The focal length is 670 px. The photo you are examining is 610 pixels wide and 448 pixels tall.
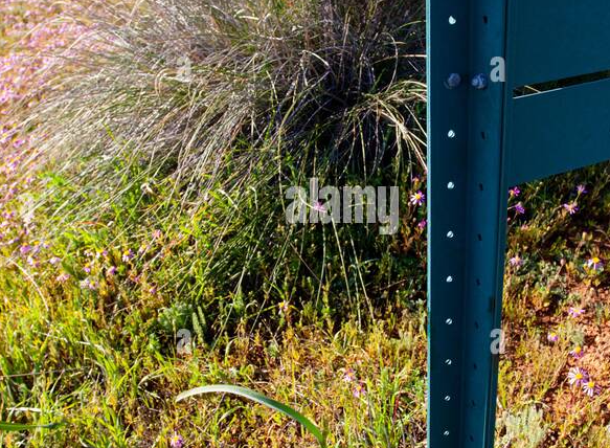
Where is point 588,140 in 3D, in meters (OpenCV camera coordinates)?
(0.68, -0.20, 1.58)

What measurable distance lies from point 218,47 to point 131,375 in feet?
6.77

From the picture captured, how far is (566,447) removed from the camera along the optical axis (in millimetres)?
2142

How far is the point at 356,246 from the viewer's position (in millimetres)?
3124

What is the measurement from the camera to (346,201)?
3.19 meters

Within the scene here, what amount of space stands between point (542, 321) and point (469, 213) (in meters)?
1.49

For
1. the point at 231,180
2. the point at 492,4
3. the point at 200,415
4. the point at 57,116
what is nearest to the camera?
the point at 492,4

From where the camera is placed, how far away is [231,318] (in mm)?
2910

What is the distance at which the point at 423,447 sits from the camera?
2.15 m

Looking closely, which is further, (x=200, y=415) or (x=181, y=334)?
(x=181, y=334)

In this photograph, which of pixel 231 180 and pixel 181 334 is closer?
pixel 181 334

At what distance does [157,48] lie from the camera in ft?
13.3

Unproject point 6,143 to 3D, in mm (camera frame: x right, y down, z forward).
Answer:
(-1875, -499, 4400)

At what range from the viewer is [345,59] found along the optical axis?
3.68 meters

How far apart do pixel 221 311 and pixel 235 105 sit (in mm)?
1136

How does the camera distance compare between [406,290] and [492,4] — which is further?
[406,290]

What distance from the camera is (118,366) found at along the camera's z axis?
2635 millimetres

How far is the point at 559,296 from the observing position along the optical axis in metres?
2.88

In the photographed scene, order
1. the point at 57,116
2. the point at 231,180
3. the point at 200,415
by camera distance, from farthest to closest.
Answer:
1. the point at 57,116
2. the point at 231,180
3. the point at 200,415

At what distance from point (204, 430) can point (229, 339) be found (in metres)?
0.49

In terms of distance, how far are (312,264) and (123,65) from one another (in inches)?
72.2

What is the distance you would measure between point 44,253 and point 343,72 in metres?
1.78

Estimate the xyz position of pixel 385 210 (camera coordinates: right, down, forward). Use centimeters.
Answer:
(39, -6, 323)
